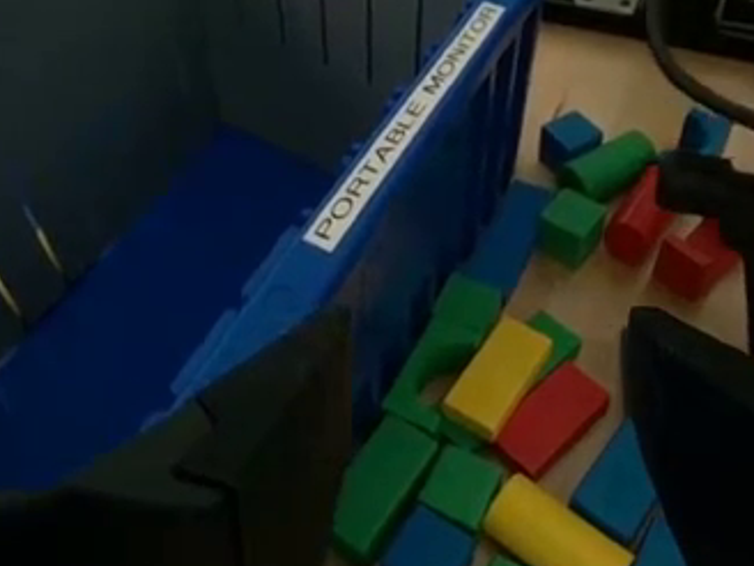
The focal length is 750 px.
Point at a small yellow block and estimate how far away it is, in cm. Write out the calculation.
Pixel: (499, 376)
Opposite edges: (473, 359), (522, 394)
Size in the image = √((522 − 473)² + (394 − 359)²) = 60 px
Actual size ≈ 2.9 cm
Distance from the camera = focal length × actual size / size in the image = 750 × 2.9 / 60 = 36.2 cm
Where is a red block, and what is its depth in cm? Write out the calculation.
Pixel: (566, 401)
Opposite edges: (528, 396), (574, 442)
Size in the image = √((574 − 528)² + (442 − 396)²) = 65 px
Actual size ≈ 3.0 cm
Distance from the camera = focal length × actual size / size in the image = 750 × 3.0 / 65 = 34.6 cm
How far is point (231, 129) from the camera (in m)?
0.525
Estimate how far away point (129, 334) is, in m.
0.414
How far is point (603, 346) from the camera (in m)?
0.413
